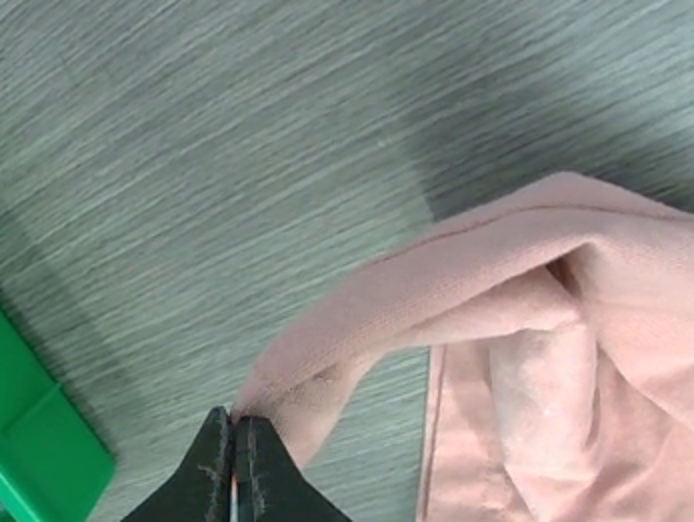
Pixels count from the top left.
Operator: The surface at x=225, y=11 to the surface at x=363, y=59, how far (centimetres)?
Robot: 4.4 centimetres.
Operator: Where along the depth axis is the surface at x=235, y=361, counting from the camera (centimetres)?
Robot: 28.7 centimetres.
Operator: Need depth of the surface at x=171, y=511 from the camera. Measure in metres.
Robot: 0.092 metres.
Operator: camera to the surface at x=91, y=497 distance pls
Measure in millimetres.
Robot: 296 millimetres.
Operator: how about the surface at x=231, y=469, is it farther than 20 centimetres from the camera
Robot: No.
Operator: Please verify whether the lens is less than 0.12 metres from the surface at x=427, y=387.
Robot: No.
